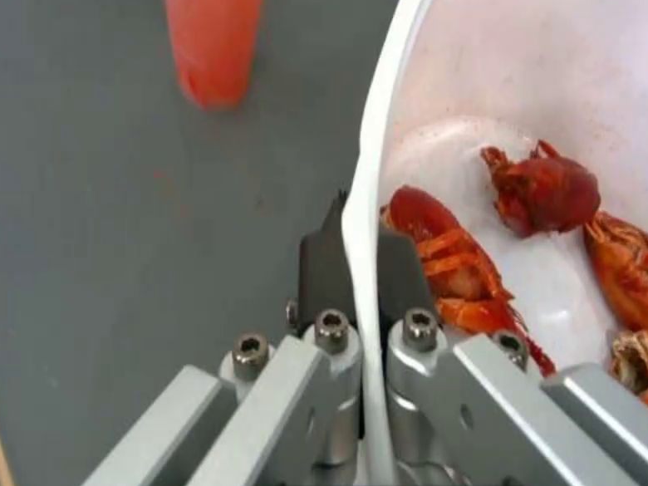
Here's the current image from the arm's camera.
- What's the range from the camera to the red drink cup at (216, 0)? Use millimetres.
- ~233 millimeters.
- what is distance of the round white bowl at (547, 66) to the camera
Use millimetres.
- ~195 millimeters.
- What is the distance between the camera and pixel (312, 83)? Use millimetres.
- ~325 millimeters.
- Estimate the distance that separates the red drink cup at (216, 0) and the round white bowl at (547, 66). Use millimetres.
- ~182 millimeters.
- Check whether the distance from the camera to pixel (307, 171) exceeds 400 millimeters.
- Nope.
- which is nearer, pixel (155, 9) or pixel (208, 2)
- Pixel (208, 2).
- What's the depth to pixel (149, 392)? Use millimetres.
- ~221 millimeters.
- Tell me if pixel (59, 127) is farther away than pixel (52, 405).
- Yep.
